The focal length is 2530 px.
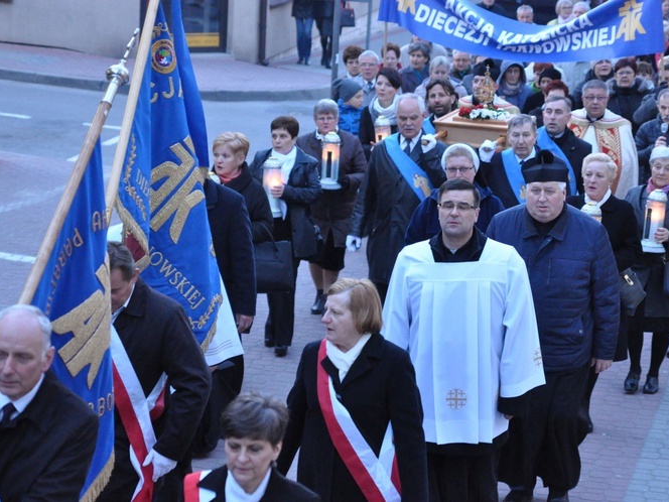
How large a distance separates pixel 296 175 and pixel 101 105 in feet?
29.3

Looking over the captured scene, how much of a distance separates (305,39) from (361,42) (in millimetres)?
6452

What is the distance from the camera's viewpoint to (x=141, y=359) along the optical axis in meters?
10.3

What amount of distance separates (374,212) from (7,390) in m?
9.89

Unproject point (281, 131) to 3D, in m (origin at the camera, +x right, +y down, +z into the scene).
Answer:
(-0.39, -0.88, 18.64)

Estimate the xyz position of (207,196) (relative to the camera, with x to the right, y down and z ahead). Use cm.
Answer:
(-73, -31, 1447)

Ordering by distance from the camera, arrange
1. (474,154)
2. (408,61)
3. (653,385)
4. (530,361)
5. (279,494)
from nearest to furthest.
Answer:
1. (279,494)
2. (530,361)
3. (474,154)
4. (653,385)
5. (408,61)

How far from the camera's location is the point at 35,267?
8.72m

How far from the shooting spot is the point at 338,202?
67.7 feet

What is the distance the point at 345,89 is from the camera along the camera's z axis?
906 inches

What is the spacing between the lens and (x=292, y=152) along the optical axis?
745 inches

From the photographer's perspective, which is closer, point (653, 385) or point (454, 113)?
point (653, 385)

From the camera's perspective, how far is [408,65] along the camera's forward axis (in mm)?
32089

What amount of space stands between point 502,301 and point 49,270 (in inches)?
138

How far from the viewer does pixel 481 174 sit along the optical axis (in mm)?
16276

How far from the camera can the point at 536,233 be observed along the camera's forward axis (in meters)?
13.3

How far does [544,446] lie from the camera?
535 inches

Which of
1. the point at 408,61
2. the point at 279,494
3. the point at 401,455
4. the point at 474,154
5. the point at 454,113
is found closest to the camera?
the point at 279,494

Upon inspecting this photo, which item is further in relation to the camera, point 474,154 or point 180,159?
point 474,154

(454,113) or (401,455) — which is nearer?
(401,455)

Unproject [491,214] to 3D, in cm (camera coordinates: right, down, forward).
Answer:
(96, -22, 1544)

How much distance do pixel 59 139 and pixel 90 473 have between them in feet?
81.8

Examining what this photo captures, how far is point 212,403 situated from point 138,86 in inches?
147
